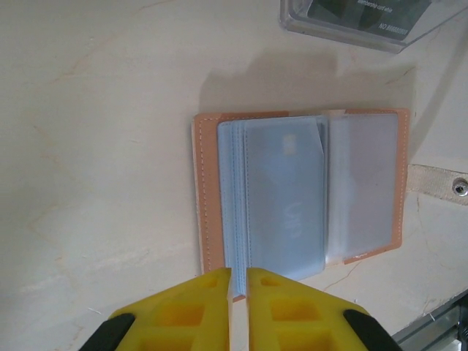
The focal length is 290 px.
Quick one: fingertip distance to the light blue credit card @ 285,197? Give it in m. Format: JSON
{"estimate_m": 0.072}

